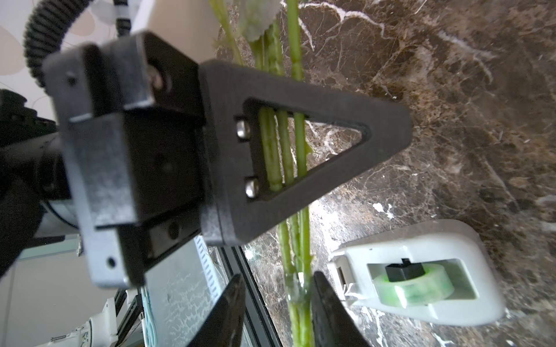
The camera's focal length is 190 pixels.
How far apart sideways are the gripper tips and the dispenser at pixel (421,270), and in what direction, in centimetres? 10.1 to the right
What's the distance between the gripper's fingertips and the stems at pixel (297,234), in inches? 1.0
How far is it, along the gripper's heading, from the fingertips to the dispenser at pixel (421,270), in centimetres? 3.2
